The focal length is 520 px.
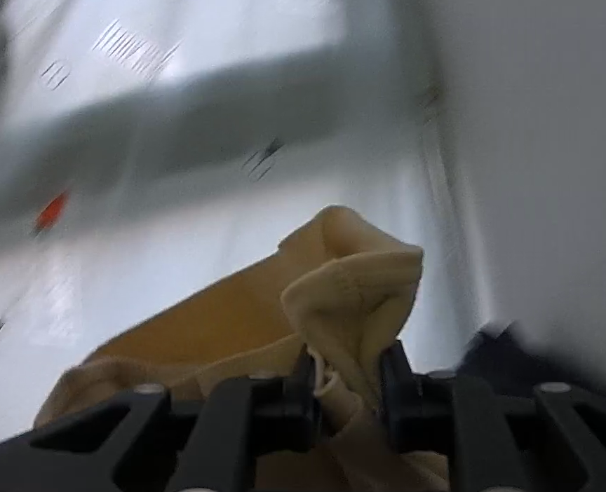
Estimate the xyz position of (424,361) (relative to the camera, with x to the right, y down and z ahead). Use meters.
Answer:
(0.170, 0.165, 0.715)

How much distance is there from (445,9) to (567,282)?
338 mm

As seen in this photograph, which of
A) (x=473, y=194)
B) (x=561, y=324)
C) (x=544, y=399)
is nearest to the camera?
(x=544, y=399)

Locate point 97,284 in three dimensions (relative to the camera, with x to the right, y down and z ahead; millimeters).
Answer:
(-283, 54, 679)

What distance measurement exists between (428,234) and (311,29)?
0.31m

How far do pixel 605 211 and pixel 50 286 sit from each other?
67.7 cm

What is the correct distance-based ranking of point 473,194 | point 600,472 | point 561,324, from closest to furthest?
1. point 600,472
2. point 561,324
3. point 473,194

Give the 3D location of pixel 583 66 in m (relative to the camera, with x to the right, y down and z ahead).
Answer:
(0.199, -0.128, 0.318)

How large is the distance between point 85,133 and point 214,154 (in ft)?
0.59

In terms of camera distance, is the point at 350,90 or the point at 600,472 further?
the point at 350,90

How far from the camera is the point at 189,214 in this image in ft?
2.19

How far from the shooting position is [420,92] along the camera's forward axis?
0.64m

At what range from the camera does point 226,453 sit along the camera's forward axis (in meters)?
0.07

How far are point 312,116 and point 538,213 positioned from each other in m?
0.31

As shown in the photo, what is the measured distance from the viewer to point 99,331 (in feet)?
2.27

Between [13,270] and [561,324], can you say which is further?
[13,270]

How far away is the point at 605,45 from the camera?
0.934 feet

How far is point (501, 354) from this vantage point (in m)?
0.46

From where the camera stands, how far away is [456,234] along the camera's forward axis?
674 millimetres

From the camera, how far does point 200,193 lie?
66.2 centimetres

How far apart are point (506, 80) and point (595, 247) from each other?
0.18 meters

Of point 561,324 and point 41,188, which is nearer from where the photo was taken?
point 561,324

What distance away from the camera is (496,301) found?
620mm
